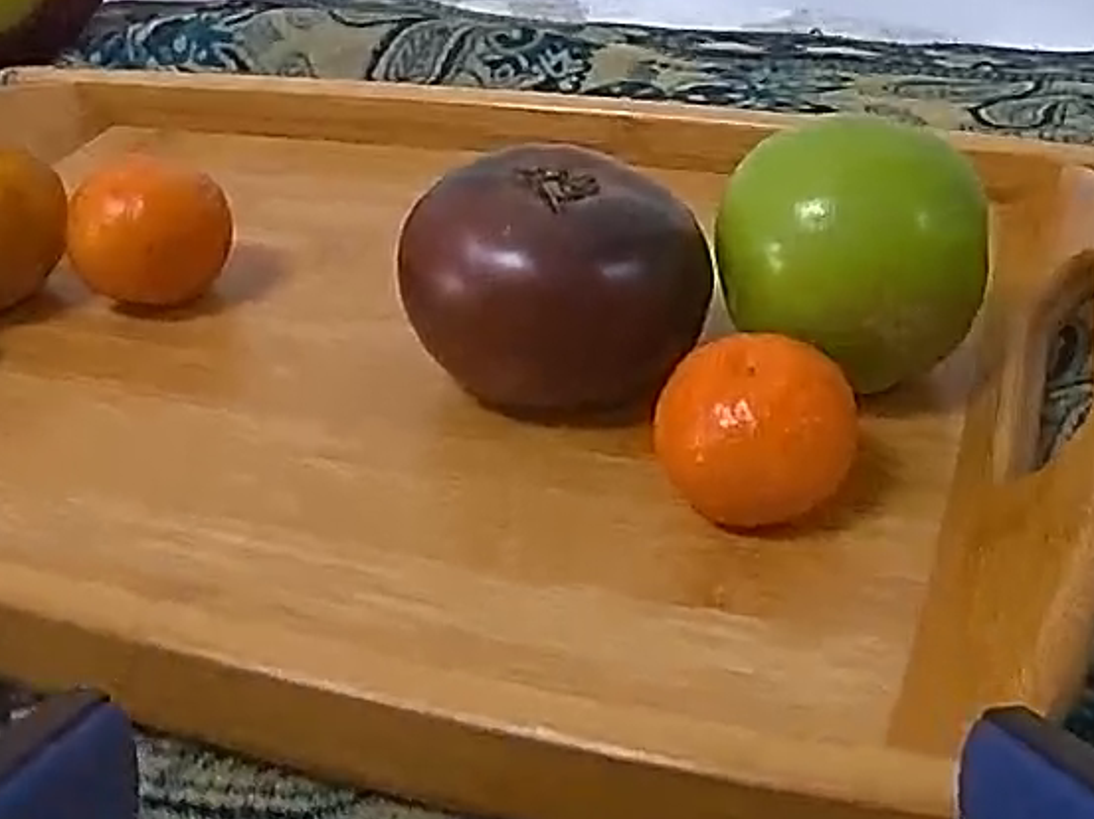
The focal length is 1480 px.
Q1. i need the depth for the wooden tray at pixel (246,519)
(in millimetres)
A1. Its depth is about 285mm.

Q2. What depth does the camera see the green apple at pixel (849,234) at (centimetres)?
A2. It's 28.4cm away.

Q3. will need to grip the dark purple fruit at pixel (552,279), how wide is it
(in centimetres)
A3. 6.5cm or so.

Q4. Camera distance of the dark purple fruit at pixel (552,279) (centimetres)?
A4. 29.1cm.

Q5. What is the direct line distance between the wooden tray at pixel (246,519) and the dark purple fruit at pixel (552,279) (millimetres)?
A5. Roughly 77mm.

